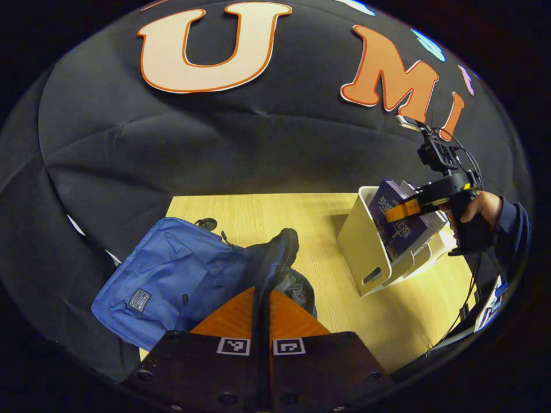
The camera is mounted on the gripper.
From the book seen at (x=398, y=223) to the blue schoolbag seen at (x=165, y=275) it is 46.9 cm.
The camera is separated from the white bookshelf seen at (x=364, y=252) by 39.2 cm.
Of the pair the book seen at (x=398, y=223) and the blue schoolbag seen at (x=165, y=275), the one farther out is the book.
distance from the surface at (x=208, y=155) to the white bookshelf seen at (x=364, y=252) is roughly 48.4 cm
